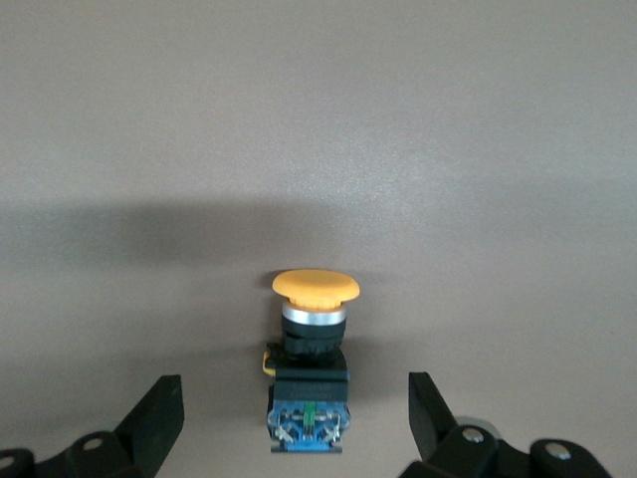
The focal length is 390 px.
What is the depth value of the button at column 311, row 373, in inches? 6.3 in
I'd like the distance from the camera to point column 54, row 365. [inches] 6.7 in
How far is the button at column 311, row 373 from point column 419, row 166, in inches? 4.1 in
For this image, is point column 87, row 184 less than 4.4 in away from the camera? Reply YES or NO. NO
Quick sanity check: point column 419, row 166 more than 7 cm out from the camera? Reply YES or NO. YES
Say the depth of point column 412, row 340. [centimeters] 18.7 cm
